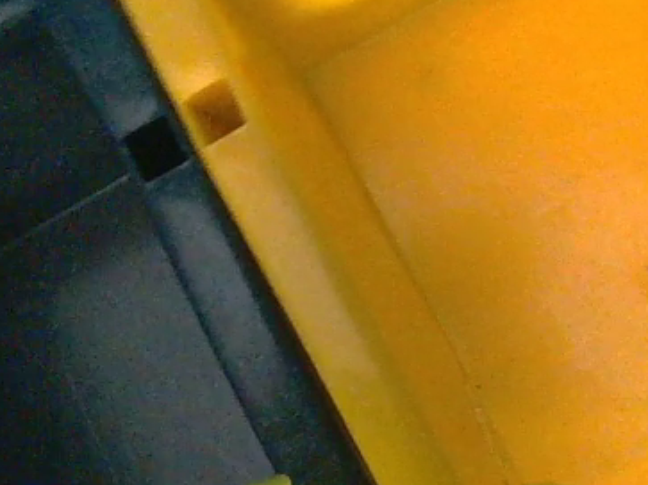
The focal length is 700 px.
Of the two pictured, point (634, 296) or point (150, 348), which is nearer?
point (634, 296)

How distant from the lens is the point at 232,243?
0.307 ft

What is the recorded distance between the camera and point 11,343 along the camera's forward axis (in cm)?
18.2

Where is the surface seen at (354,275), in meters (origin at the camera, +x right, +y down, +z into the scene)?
(0.004, 0.004, 0.092)

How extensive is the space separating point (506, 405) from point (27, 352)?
11.8cm

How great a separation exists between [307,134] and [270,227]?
37 mm

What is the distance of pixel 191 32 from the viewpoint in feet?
0.317

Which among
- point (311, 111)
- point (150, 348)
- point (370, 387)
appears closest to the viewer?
point (370, 387)

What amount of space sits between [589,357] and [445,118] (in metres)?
0.065

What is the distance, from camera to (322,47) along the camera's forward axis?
0.160 meters

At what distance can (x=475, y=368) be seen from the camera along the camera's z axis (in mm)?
160

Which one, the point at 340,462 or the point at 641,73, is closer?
the point at 340,462

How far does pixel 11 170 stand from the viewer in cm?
15.0

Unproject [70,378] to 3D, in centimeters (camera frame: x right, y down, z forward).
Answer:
(-6.2, 3.4, 17.9)

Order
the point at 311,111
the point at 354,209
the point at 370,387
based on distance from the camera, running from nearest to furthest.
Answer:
the point at 370,387, the point at 354,209, the point at 311,111

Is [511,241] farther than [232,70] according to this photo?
Yes

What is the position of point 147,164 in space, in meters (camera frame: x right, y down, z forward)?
(-0.024, -0.011, 0.100)

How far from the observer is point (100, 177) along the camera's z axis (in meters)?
0.171

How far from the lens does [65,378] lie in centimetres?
17.9

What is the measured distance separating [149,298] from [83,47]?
8.2cm

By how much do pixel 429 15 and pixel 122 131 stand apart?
3.55 inches

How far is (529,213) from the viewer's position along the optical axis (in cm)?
15.9

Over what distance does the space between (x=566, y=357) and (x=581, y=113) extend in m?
0.057
